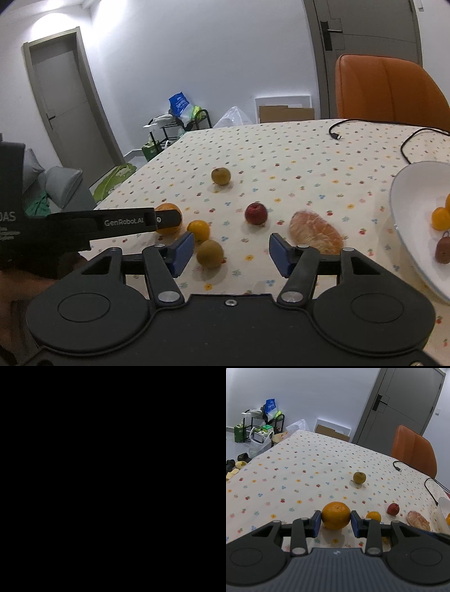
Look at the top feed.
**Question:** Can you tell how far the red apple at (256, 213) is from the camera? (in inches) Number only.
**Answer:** 8.7

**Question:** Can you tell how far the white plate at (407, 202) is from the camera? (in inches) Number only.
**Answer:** 6.5

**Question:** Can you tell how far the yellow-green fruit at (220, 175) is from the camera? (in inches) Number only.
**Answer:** 11.8

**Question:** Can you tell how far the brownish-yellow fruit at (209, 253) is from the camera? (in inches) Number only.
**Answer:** 7.3

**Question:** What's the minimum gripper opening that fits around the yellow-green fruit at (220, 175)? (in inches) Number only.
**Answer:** 1.1

